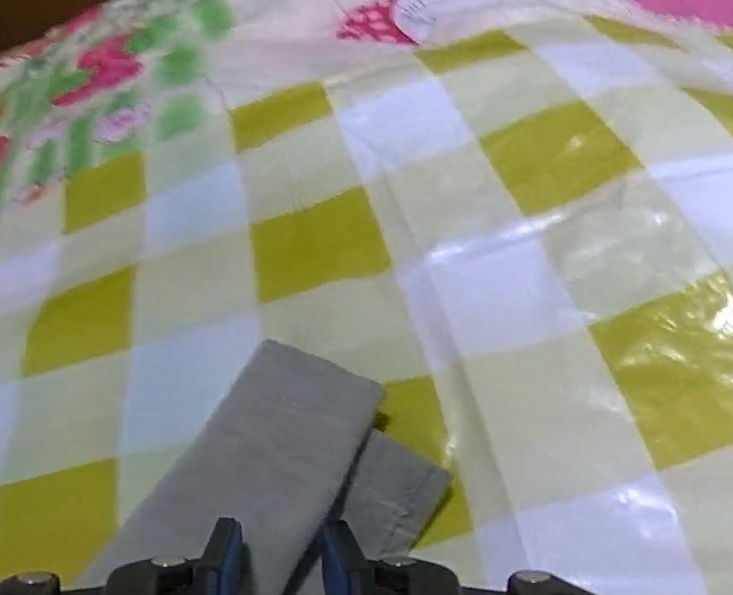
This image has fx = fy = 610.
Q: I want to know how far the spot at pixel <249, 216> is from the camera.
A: Approximately 29.3 centimetres.
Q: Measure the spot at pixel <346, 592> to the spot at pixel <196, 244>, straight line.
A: Approximately 22.7 centimetres.
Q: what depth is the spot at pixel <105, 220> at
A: Approximately 32.6 centimetres.
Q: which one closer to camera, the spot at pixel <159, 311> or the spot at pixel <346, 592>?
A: The spot at pixel <346, 592>.
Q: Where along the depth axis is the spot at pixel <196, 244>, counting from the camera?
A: Approximately 28.8 centimetres.
